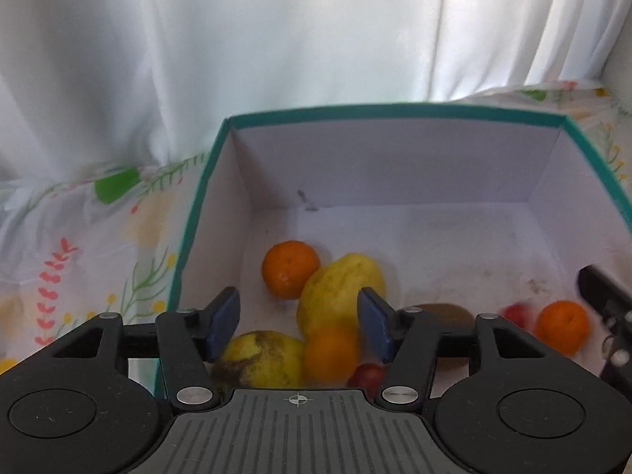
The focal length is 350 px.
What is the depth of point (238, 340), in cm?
19.8
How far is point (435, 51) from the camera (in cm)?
36.6
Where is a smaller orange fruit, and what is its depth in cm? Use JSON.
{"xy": [333, 349], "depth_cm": 18.5}
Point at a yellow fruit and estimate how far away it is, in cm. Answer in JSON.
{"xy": [328, 302], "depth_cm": 20.5}
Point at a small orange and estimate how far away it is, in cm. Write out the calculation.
Location: (289, 263)
Edges: (271, 292), (304, 243)
Size in pixels = √((304 − 271)² + (292 − 243)²) = 59 px
Actual size ≈ 4.4 cm
Distance = focal length × actual size / size in pixels = 350 × 4.4 / 59 = 26.1 cm
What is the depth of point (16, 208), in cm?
31.8
